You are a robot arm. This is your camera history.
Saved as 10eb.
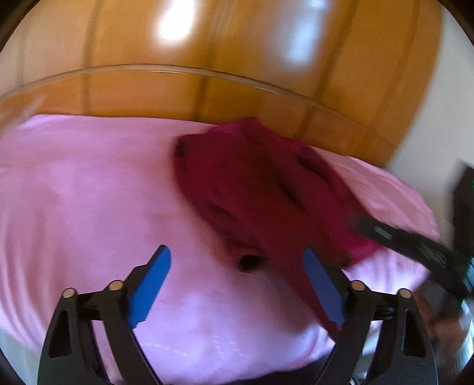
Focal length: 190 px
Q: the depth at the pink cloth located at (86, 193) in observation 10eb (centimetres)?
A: Approx. 21.8 cm.
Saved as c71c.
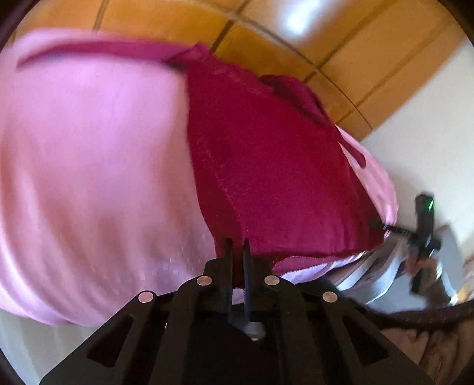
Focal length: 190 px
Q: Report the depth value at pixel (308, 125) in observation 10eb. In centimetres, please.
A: Approx. 66.0 cm.
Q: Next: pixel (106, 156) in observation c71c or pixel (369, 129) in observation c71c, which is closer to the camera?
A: Pixel (106, 156) in observation c71c.
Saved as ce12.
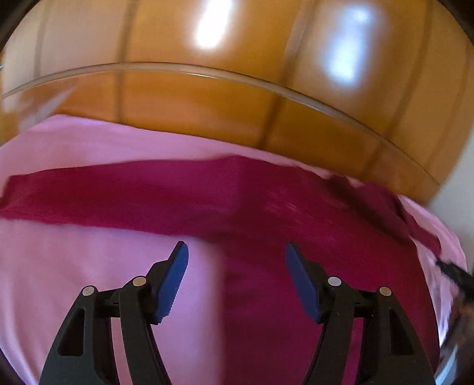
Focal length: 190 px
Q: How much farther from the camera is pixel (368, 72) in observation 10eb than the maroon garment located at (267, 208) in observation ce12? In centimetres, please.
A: 23.4 cm.
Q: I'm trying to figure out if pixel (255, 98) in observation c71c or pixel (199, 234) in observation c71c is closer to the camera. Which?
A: Pixel (199, 234) in observation c71c.
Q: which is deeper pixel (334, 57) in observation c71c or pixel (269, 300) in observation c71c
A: Pixel (334, 57) in observation c71c.
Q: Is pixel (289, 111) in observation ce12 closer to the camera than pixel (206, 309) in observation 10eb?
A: No.
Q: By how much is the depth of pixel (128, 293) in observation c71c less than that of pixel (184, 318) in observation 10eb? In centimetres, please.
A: 5.4 cm.
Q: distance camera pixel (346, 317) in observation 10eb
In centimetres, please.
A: Approx. 5.3 cm.
